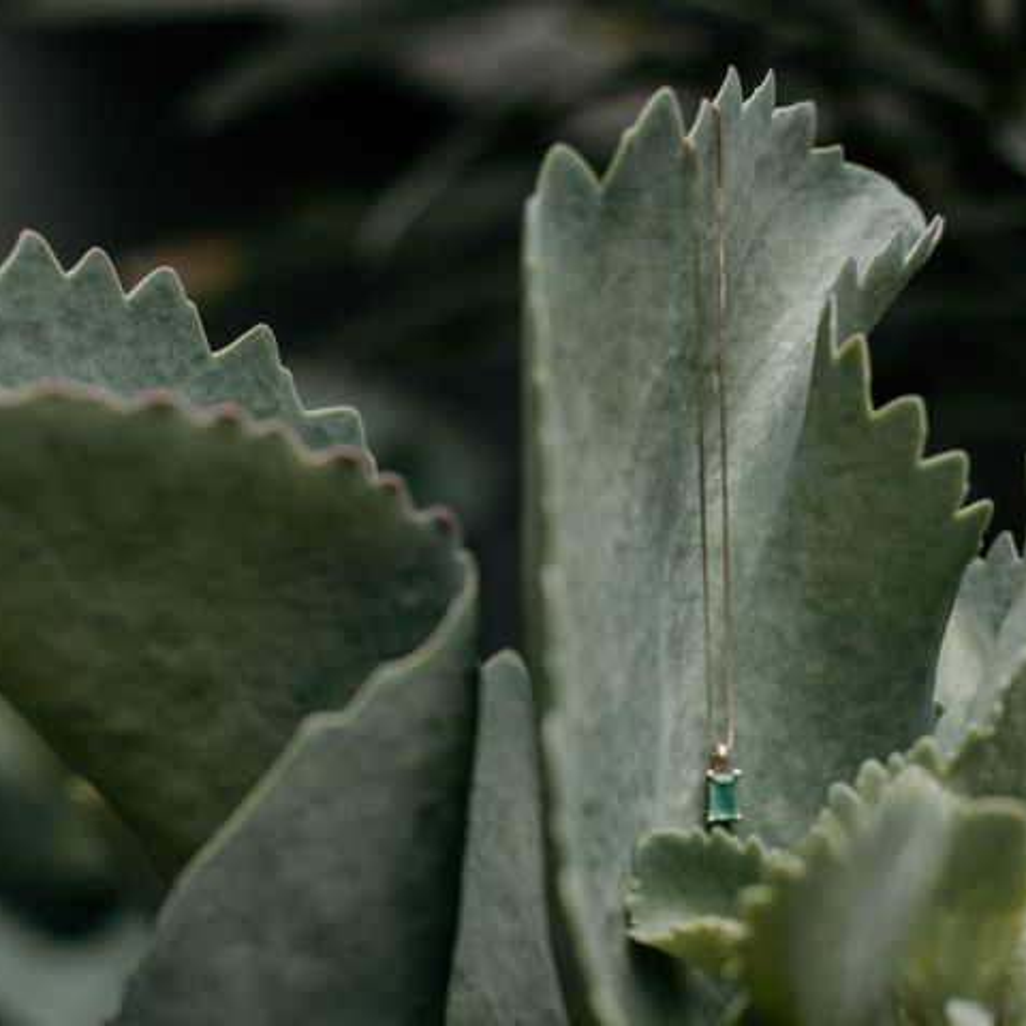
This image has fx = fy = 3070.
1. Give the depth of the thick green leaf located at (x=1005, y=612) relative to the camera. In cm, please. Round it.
Looks like 50 cm.
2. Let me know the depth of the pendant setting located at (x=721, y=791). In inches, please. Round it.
That's 18 in.
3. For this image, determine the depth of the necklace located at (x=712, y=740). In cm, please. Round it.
About 46 cm from the camera.
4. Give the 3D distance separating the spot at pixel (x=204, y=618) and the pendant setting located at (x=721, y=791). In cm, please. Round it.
They're about 8 cm apart.
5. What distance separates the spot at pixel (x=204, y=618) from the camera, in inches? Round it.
The camera is 17 in from the spot at pixel (x=204, y=618).
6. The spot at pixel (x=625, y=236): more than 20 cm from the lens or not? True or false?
True.
